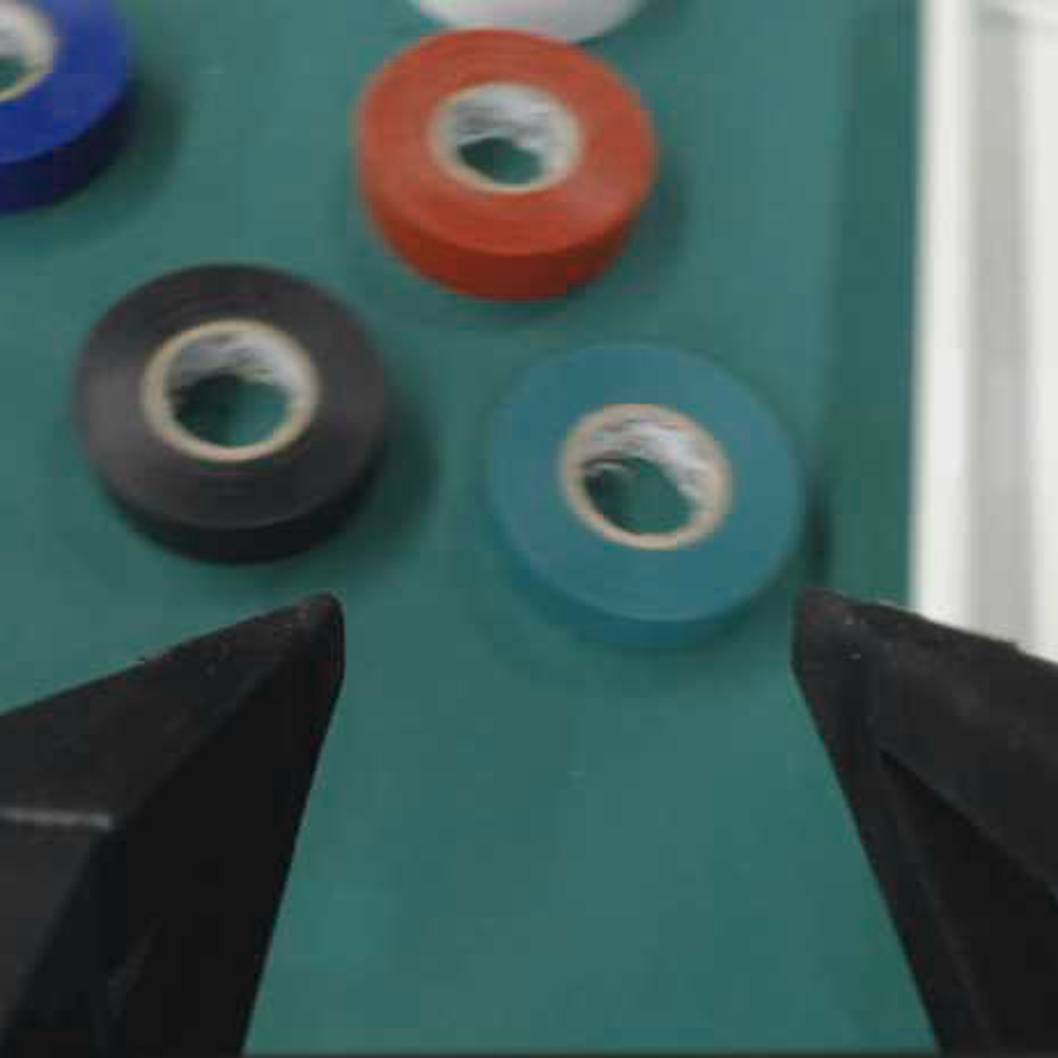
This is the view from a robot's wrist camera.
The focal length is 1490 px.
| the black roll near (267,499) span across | 6.8 cm |
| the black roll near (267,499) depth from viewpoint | 32.3 cm |
